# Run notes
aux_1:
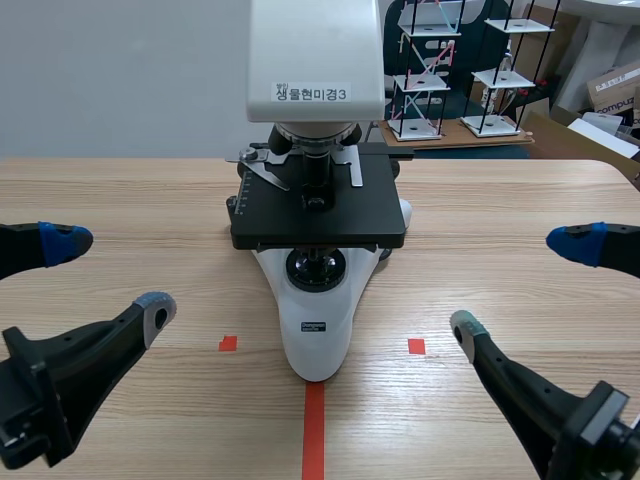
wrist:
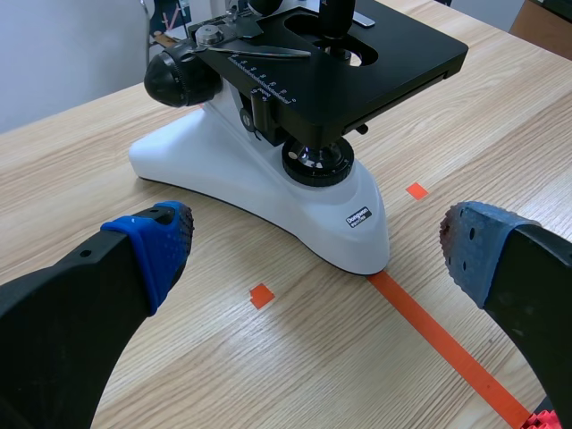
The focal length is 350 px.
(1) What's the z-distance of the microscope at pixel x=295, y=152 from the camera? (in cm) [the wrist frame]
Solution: 30.9 cm.
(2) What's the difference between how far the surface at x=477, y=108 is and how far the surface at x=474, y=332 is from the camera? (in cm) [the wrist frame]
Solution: 19.2 cm.
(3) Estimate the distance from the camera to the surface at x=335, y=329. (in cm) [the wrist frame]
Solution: 30.5 cm.
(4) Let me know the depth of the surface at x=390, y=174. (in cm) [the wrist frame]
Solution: 41.7 cm.
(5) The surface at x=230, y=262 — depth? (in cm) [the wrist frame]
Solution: 34.4 cm.
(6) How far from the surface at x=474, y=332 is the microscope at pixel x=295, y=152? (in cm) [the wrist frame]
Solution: 22.2 cm.
